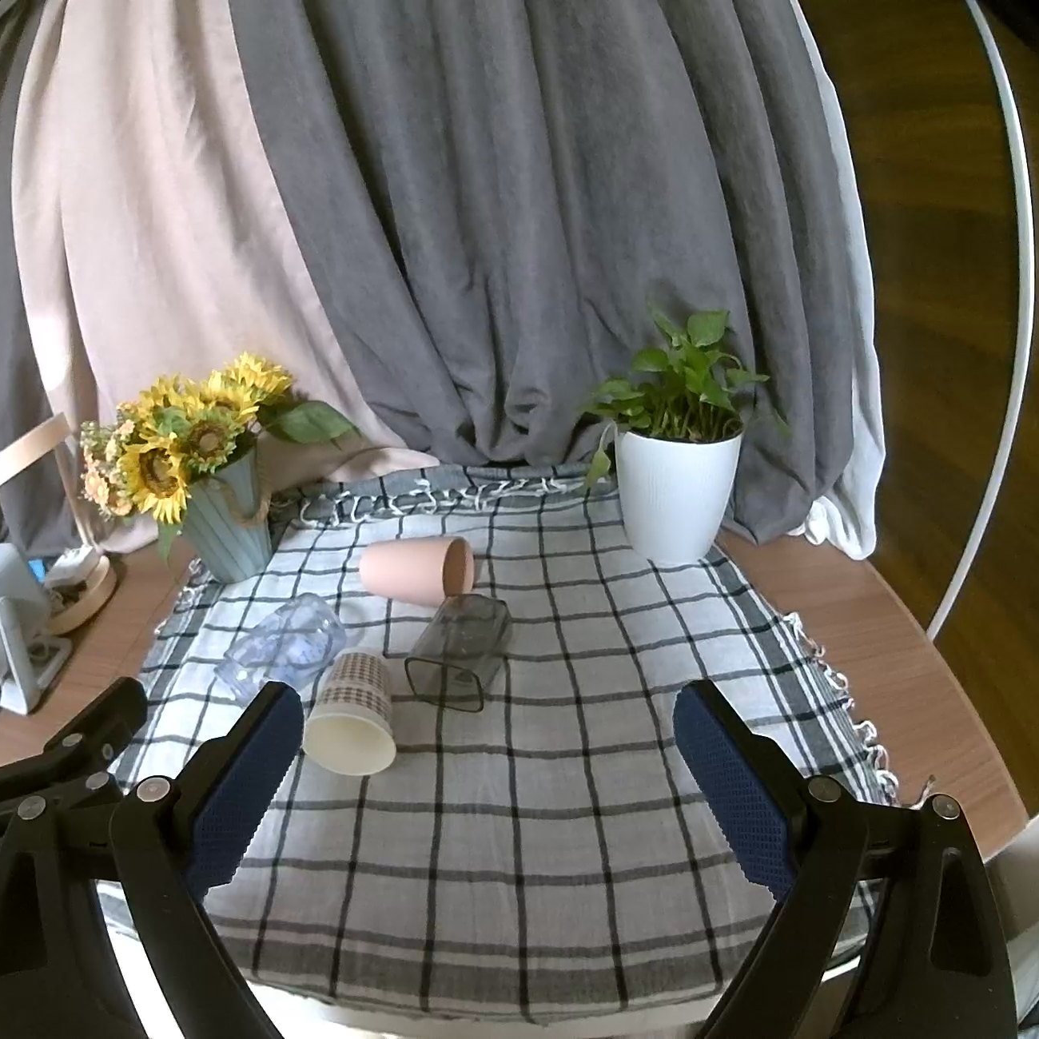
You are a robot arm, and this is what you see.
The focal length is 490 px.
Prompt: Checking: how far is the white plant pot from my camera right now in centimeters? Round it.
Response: Approx. 46 cm.

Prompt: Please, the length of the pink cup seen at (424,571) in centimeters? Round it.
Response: Approx. 12 cm.

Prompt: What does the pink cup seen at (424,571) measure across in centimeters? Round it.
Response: Approx. 7 cm.

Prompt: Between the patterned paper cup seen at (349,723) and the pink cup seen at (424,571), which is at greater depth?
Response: The pink cup.

